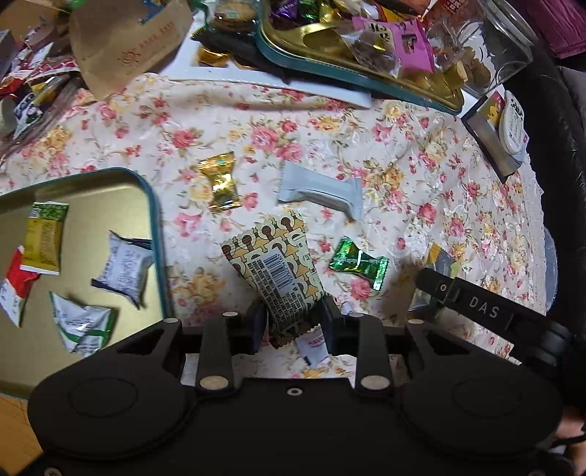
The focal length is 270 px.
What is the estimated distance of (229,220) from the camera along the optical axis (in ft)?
0.795

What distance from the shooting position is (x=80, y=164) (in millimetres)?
210

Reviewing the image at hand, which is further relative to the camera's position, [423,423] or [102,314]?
[102,314]

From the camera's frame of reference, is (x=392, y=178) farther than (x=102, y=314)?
Yes

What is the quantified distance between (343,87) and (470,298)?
25.6cm

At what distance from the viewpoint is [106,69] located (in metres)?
0.194

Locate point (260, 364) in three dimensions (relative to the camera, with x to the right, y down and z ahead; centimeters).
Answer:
(-3.2, 11.4, 22.7)

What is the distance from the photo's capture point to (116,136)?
0.221m

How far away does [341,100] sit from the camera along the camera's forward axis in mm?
272

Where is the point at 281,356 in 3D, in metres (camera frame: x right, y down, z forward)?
(-0.013, 0.108, 0.232)

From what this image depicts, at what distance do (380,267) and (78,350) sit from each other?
0.972 ft

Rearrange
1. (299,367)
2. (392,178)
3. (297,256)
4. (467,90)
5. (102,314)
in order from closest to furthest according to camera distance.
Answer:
(297,256), (102,314), (299,367), (392,178), (467,90)

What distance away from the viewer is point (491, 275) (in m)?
0.308

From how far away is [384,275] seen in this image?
26.0cm

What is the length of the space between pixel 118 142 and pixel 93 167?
3.7cm

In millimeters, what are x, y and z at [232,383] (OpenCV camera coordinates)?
(-16, 36, 60)

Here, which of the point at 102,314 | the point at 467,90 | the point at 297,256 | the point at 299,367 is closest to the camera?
the point at 297,256

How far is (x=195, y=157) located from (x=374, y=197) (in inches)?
7.36

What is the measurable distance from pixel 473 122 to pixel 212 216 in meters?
0.400

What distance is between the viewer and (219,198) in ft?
0.759

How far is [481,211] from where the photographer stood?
1.059 feet

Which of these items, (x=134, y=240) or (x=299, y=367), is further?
(x=299, y=367)

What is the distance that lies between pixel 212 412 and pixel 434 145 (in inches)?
14.32
